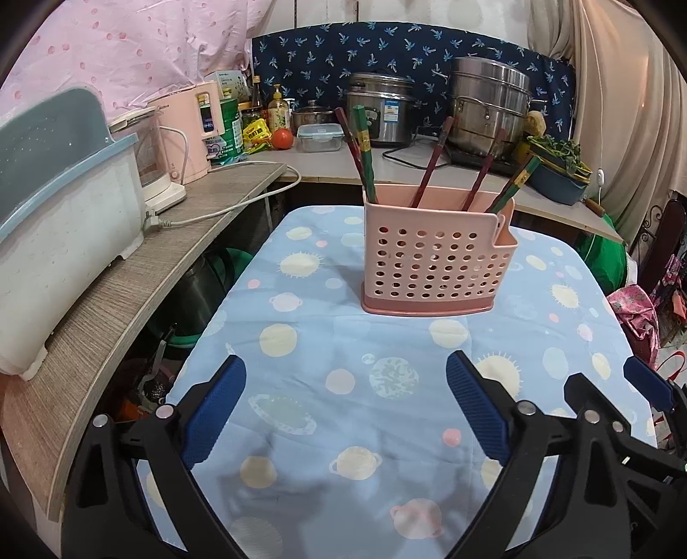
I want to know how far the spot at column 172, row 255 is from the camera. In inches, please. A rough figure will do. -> About 13 in.
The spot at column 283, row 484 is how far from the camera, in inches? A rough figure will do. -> About 7 in.
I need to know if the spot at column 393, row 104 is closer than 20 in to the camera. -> No.
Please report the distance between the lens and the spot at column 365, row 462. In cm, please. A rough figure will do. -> About 20 cm.
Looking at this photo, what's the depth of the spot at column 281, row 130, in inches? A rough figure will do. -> About 30 in.
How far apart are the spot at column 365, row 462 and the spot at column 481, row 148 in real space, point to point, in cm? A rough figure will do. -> About 83 cm.
